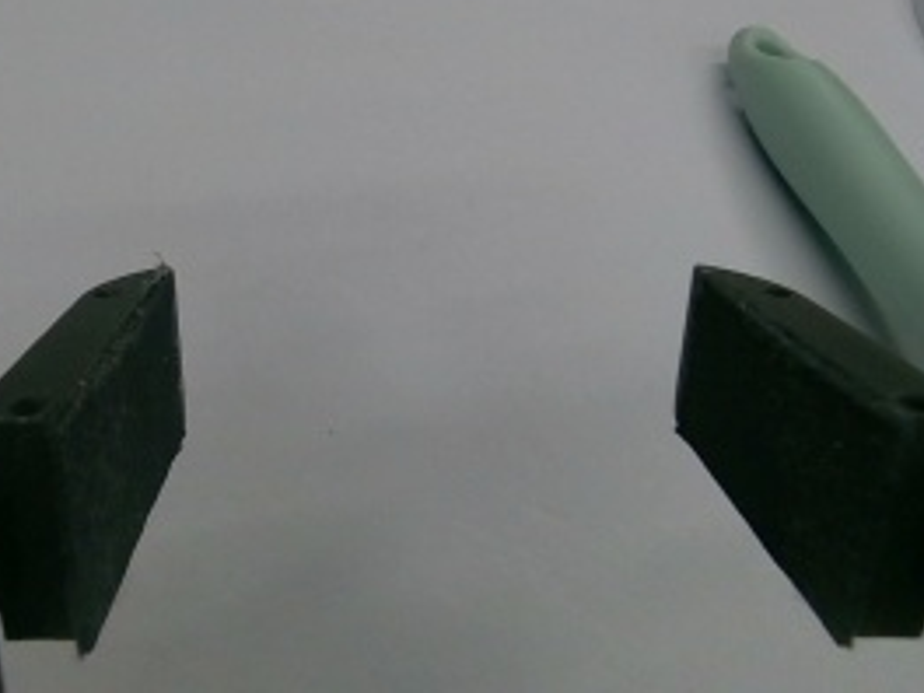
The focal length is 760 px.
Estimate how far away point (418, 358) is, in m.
0.162
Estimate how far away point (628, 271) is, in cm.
18.1
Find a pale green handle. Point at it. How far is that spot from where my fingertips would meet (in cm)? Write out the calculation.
Where the fingertips would meet: at (418, 323), depth ≈ 11.4 cm
Pale green handle: at (873, 229), depth ≈ 16.8 cm
Ahead = object depth - fingertip depth = 16.8 - 11.4 = 5.4 cm
Right of the fingertips ≈ 10.6 cm
Down from the fingertips ≈ -1.7 cm
Total distance = √(ahead² + right² + down²) = √(5.4² + 10.6² + (-1.7)²) = 12.0 cm
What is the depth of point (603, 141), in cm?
21.0
